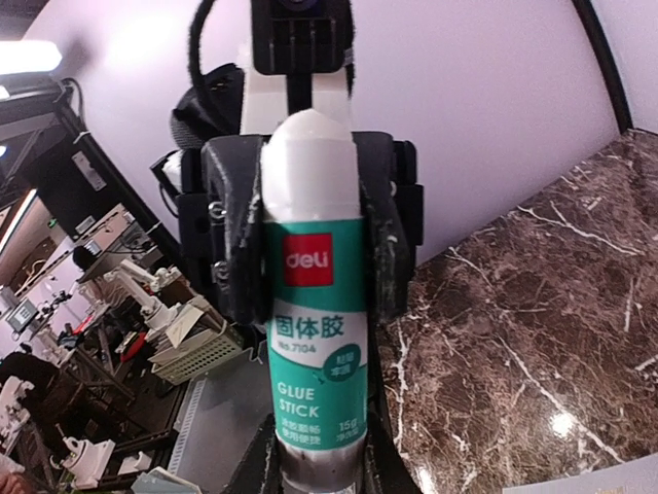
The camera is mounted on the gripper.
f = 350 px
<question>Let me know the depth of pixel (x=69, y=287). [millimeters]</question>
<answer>3132 mm</answer>
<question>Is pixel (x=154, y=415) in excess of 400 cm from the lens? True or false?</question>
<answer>false</answer>
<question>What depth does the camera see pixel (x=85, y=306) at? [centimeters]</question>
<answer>318.0 cm</answer>
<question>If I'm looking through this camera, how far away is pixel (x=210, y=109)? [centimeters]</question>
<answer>18.8 cm</answer>
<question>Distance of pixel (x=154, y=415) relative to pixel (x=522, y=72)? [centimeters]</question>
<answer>299.0 cm</answer>
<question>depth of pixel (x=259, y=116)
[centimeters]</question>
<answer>14.8 cm</answer>
